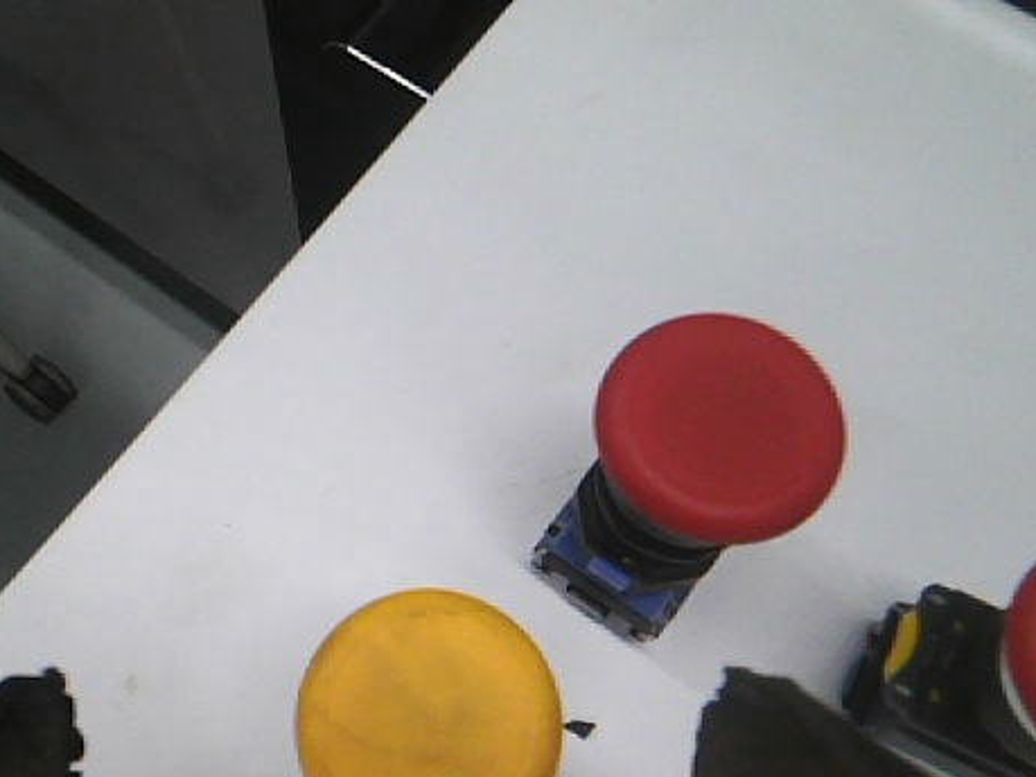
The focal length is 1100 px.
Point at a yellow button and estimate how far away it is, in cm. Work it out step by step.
Pixel: (427, 732)
Edges: (299, 727), (560, 727)
Span in the image = 560 - 299 = 261 px
Physical span ≈ 3.7 cm
Distance = focal length * physical span / span in the image = 1100 * 3.7 / 261 = 15.6 cm
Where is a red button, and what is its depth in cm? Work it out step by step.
Pixel: (718, 416)
Edges: (596, 429), (843, 429)
Span in the image = 843 - 596 = 247 px
Physical span ≈ 3.7 cm
Distance = focal length * physical span / span in the image = 1100 * 3.7 / 247 = 16.5 cm
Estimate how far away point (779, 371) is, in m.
0.174
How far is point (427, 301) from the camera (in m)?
0.262
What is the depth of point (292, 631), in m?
0.236
